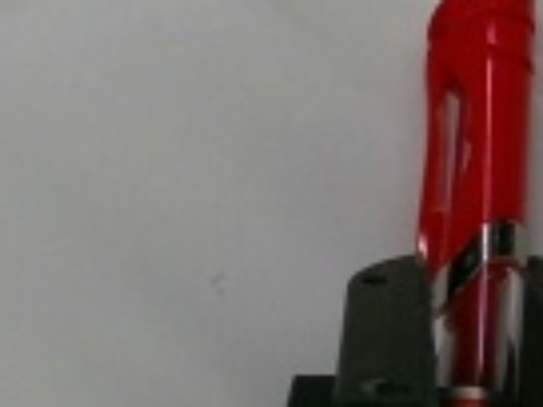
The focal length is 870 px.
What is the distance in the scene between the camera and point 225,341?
12.0 cm

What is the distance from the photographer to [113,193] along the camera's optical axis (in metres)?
0.135

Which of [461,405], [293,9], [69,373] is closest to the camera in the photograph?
[461,405]

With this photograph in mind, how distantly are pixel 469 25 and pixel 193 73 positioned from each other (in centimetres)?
5.0

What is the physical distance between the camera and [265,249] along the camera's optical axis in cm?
12.6

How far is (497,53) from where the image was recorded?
10.7cm

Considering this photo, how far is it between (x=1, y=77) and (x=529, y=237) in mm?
92

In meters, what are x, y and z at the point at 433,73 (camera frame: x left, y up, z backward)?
(-0.023, 0.018, -0.123)

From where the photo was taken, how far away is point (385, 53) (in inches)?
5.48

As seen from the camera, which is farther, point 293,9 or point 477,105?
point 293,9

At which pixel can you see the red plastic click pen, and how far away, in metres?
(473, 161), 0.099 metres

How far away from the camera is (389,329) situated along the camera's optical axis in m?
0.081

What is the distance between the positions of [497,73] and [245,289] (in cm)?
4.6

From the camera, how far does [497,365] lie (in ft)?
0.293

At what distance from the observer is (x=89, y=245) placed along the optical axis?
0.429ft

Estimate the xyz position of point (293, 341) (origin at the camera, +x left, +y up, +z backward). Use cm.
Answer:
(-0.3, -1.9, -11.8)

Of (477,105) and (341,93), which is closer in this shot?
(477,105)

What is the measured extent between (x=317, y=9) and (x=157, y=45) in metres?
0.027
